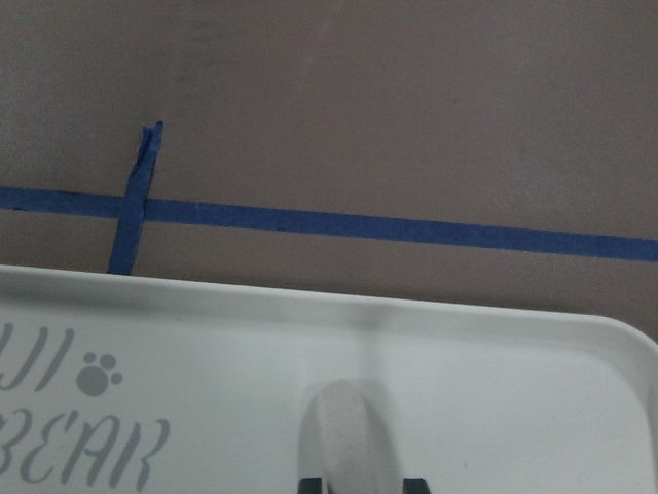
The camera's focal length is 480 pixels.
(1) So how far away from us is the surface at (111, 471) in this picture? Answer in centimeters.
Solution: 16.7
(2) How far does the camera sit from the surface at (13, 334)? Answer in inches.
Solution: 7.1
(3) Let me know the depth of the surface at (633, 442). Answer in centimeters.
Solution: 17.5
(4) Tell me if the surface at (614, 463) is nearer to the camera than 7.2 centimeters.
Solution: No
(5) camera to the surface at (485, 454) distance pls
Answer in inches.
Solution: 6.8
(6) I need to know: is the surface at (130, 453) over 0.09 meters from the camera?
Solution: Yes
